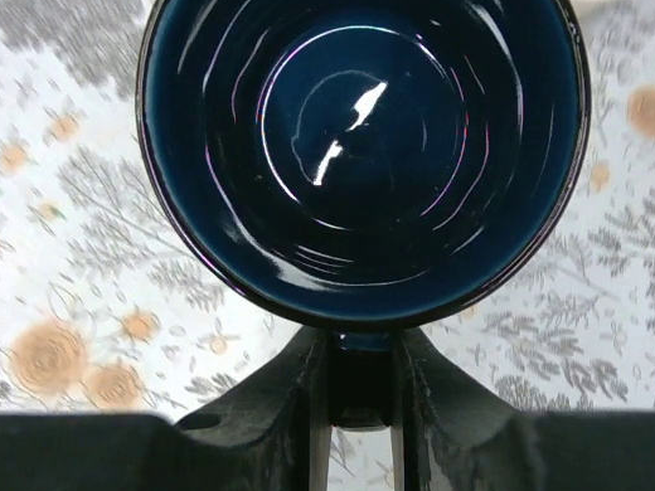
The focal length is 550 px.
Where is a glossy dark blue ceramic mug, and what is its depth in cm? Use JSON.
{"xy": [364, 84], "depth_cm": 13.0}
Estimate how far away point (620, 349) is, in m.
0.36
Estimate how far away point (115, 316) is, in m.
0.33
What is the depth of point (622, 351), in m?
0.36
